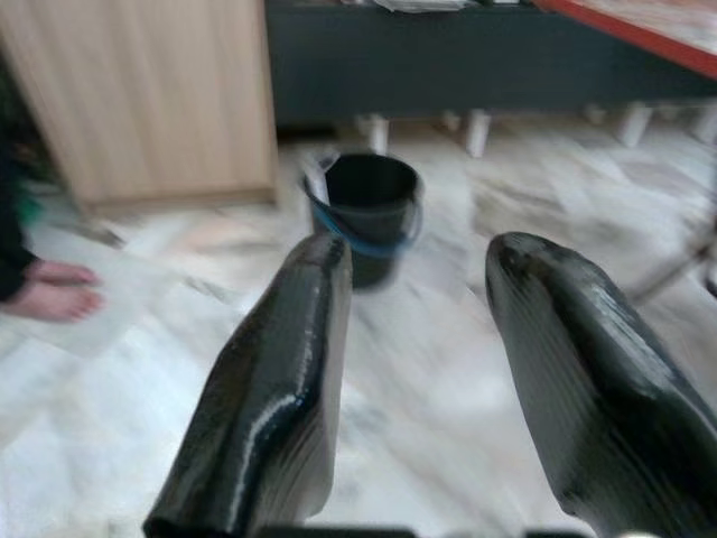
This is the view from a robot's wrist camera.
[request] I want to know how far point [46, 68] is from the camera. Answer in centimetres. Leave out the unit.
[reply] 105.5
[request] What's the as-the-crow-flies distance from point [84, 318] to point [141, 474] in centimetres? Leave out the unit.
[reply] 44.2
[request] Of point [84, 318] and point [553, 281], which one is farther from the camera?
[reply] point [84, 318]
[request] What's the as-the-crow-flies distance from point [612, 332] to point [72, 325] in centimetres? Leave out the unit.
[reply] 124.3
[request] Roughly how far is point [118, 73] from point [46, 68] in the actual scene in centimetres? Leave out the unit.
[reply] 15.1
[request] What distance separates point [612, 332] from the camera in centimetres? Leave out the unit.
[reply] 6.1
